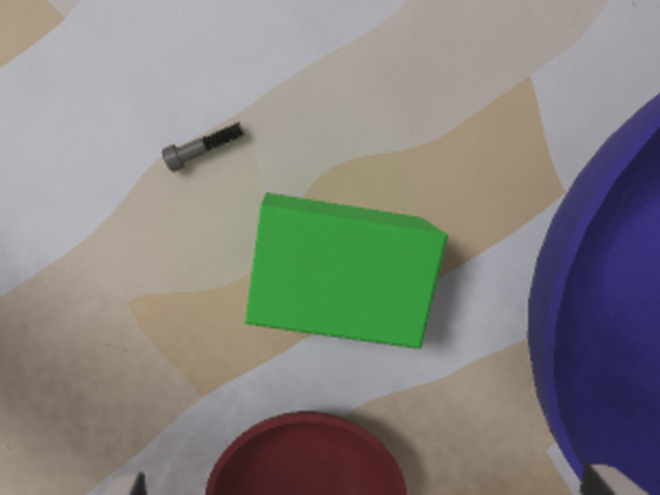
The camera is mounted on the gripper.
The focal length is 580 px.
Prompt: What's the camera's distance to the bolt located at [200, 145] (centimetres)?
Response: 21.4 cm, roughly.

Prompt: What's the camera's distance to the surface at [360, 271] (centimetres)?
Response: 19.0 cm, roughly.

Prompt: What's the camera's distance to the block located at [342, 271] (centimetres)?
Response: 19.0 cm, roughly.

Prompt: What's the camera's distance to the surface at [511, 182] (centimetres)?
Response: 23.2 cm, roughly.

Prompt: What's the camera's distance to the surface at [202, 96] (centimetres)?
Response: 21.9 cm, roughly.

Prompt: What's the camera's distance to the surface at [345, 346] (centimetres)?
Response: 24.0 cm, roughly.

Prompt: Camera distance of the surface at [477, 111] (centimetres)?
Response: About 22.6 cm from the camera.

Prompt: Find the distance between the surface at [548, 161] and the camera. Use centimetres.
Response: It's 23.2 cm away.

